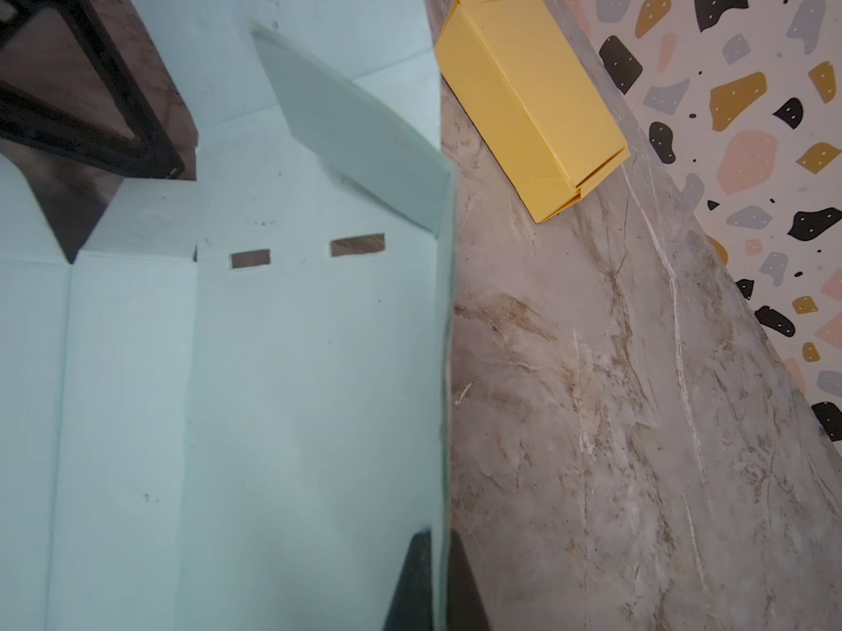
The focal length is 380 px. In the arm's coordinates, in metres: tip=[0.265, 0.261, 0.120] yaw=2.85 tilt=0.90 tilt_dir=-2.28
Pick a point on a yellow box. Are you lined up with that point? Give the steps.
Yellow box: pixel (514, 74)
Going straight down, the gripper lands at: (331, 517)
Offset right in the picture ≈ 0.096 m
Offset up in the picture ≈ 0.270 m
Picture right, in the arm's axes = (cos(yaw), sin(yaw)) = (cos(2.85), sin(2.85)) = (-0.958, 0.287)
Picture up, in the arm's axes = (-sin(yaw), cos(yaw)) = (-0.287, -0.958)
Move = offset right * picture right + offset up * picture up = 0.096 * (-0.958, 0.287) + 0.270 * (-0.287, -0.958) = (-0.169, -0.231) m
New position = tip + move = (0.265, 0.261) + (-0.169, -0.231) = (0.096, 0.030) m
Distance to move = sqrt((-0.169)^2 + (-0.231)^2) = 0.286 m
Lined up (within 0.02 m)? 0.286 >= 0.02, so no
